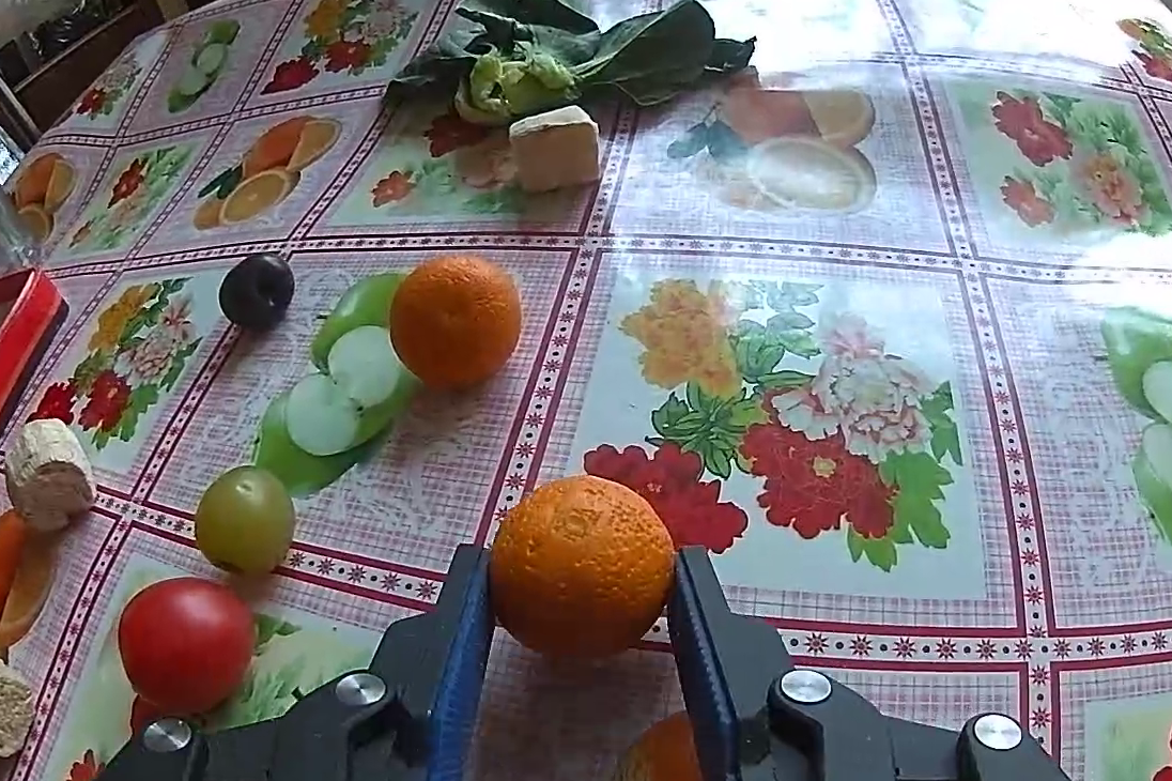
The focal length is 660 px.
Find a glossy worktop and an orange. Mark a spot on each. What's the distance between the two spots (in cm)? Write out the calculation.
Glossy worktop: pixel (774, 322), depth ≈ 17.7 cm
Orange: pixel (584, 565), depth ≈ 10.8 cm
Difference in the image plane ≈ 7.3 cm
Depth difference = 17.7 − 10.8 = 6.9 cm
Distance = √(difference in the image plane² + depth difference²) = √(7.3² + 6.9²) = 10.0 cm
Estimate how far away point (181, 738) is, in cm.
6.3
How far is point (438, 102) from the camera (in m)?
0.293
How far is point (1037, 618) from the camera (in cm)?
11.1
